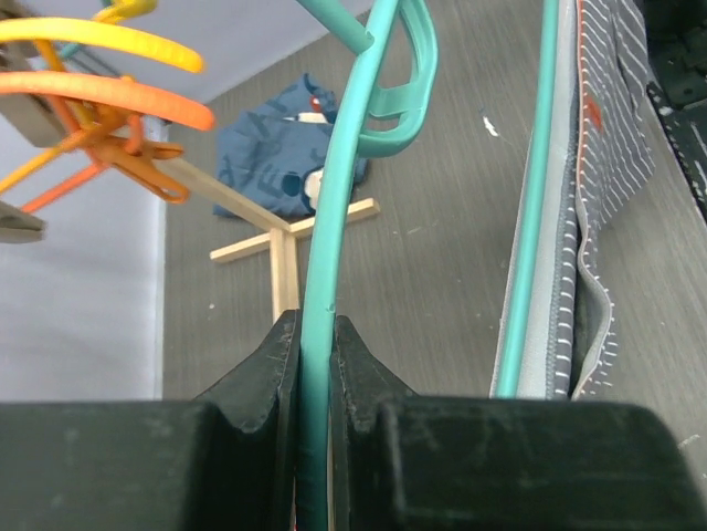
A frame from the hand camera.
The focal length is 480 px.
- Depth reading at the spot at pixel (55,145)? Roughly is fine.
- 25 cm
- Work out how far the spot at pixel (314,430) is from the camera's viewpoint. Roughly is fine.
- 10 cm
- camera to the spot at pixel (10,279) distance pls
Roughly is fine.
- 59 cm
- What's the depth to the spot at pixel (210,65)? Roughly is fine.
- 84 cm
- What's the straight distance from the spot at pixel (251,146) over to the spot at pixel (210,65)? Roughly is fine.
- 28 cm
